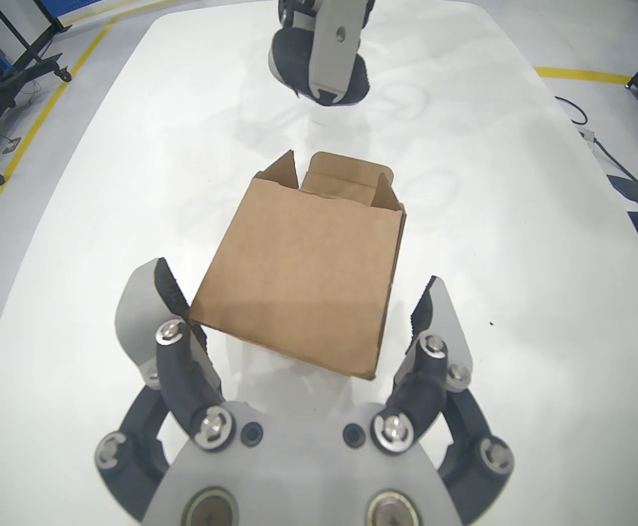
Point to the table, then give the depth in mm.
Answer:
(326, 131), 251 mm

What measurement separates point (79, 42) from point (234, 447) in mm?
3455

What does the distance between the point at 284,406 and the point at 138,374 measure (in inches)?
4.22

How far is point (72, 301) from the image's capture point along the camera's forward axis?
191 millimetres

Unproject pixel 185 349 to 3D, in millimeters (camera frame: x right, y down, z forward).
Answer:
(-38, 26, 75)

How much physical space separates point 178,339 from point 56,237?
256mm

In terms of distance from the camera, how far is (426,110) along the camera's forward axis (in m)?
0.258

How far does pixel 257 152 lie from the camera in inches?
9.59

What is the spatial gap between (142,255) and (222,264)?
0.472ft

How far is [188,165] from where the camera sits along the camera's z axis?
0.800 feet

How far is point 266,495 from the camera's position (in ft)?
0.153

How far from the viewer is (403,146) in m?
0.237

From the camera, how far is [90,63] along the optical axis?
64.91 inches

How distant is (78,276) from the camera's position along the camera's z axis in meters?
0.201

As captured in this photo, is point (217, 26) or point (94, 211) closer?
point (94, 211)

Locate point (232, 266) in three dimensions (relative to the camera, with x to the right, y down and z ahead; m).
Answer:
(-0.032, 0.000, 0.105)

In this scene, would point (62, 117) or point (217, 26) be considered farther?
point (62, 117)
